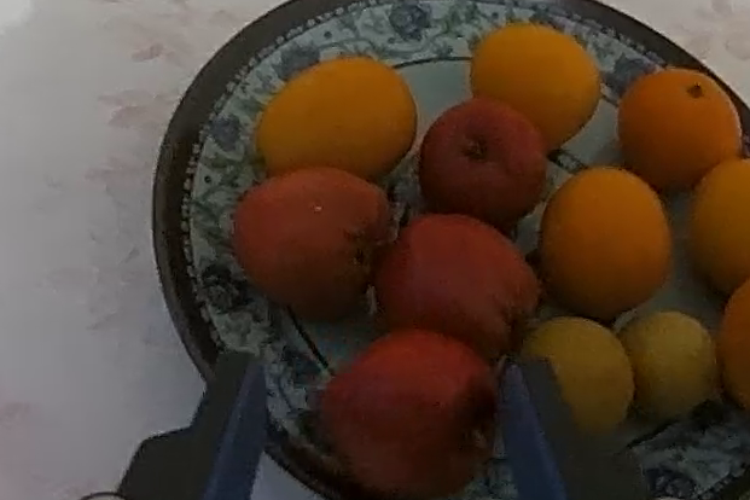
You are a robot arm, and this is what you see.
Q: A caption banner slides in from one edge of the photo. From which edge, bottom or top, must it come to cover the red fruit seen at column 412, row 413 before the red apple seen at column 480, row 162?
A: Bottom
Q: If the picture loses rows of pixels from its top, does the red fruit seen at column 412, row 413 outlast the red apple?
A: Yes
